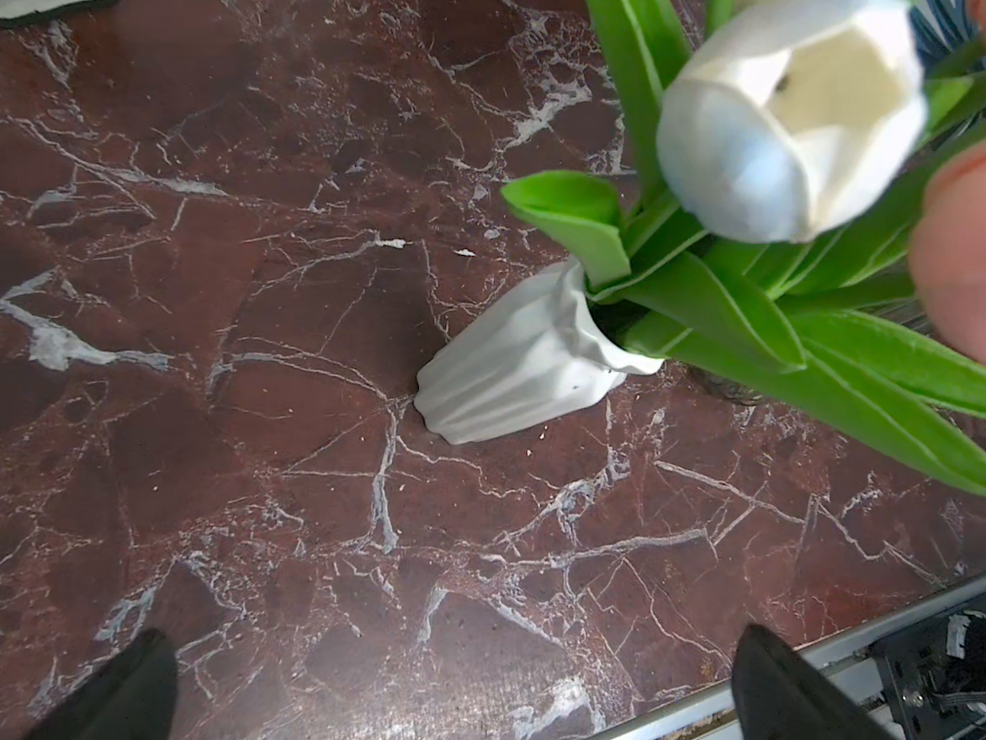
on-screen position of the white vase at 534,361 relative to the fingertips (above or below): above
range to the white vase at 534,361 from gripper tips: 14 centimetres
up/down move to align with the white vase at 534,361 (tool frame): down by 3 centimetres
